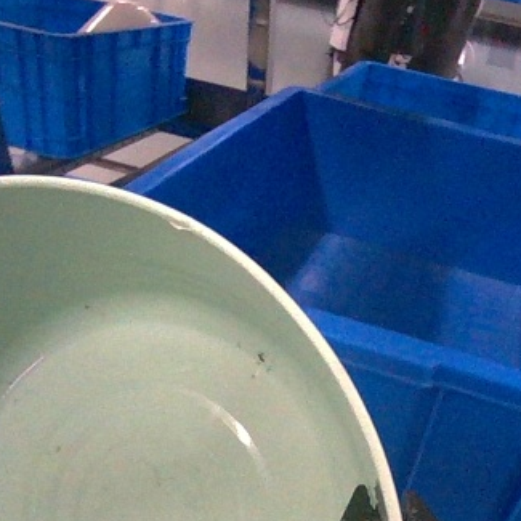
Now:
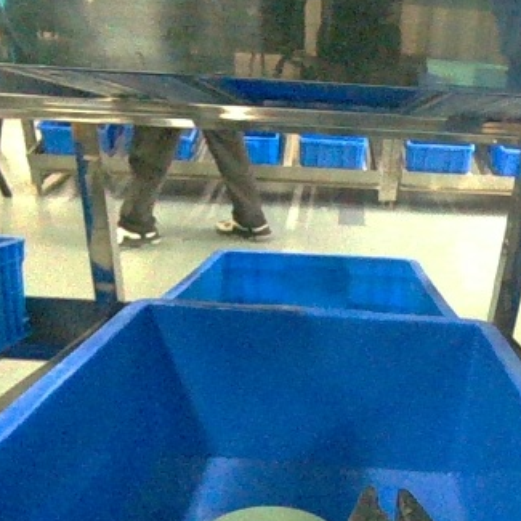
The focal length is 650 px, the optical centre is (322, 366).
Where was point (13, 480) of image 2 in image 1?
[200, 188]
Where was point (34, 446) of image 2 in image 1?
[214, 171]
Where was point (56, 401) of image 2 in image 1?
[231, 144]
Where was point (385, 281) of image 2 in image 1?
[511, 117]
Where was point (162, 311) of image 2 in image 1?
[311, 98]
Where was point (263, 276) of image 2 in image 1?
[399, 93]
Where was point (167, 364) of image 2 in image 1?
[306, 147]
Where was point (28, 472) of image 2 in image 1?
[208, 187]
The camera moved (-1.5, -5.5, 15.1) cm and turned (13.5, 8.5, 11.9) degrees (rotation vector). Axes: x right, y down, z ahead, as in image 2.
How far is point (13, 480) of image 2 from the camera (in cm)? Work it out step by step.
Same point in image 1: (200, 188)
Lens distortion: small
Corrected for the turn = (200, 188) rotated by (-13.5, -8.5, -11.9) degrees = (83, 380)
Disparity in y = 380 - 480 = -100 px
Pixels from centre = 380 - 366 = 14 px
Depth = (focal length · move down - pixels from centre · move ahead) / disparity = (650 · (-5.5) - 14 · 15.1) / (-100) = (-3575 - 211.4) / (-100) = -3786.4 / (-100) = 37.9 cm
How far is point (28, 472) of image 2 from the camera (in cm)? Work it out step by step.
Same point in image 1: (208, 187)
Lens distortion: small
Corrected for the turn = (208, 187) rotated by (-13.5, -8.5, -11.9) degrees = (91, 377)
Disparity in y = 377 - 472 = -95 px
Pixels from centre = 377 - 366 = 11 px
Depth = (focal length · move down - pixels from centre · move ahead) / disparity = (650 · (-5.5) - 11 · 15.1) / (-95) = (-3575 - 166.1) / (-95) = -3741.1 / (-95) = 39.4 cm
